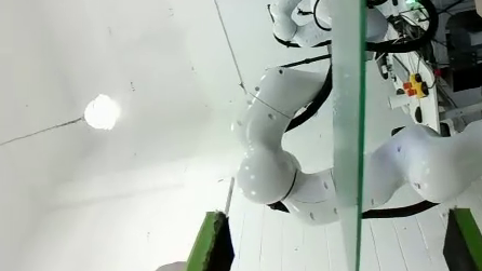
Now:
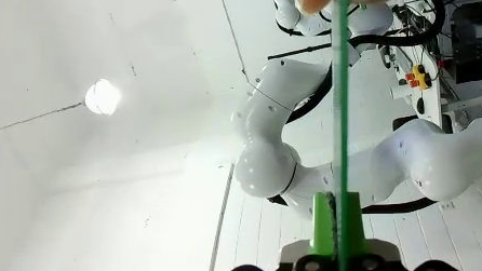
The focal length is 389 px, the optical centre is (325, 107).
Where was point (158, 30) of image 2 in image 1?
[156, 45]
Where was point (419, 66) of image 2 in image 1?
[416, 75]
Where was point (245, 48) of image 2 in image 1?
[243, 61]
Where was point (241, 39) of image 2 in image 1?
[239, 53]
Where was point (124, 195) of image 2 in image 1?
[125, 210]
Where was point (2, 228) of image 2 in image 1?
[3, 243]
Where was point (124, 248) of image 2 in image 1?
[126, 263]
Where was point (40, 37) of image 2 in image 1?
[38, 53]
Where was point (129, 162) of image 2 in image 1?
[129, 177]
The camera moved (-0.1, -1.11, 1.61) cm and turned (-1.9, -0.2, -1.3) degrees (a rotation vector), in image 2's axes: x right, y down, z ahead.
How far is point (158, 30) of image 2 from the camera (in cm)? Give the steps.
Match in image 1: (156, 45)
Lens distortion: too large to triangulate
Depth by eye ~ 481.1 cm
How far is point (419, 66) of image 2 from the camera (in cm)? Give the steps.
Match in image 1: (416, 75)
Lens distortion: small
With the camera's turn undone = (416, 75) rotated by (1.9, 0.2, 1.3) degrees = (419, 64)
Disparity in y = 64 - 66 = -2 px, too small to triangulate
Depth by eye ~ 204.5 cm
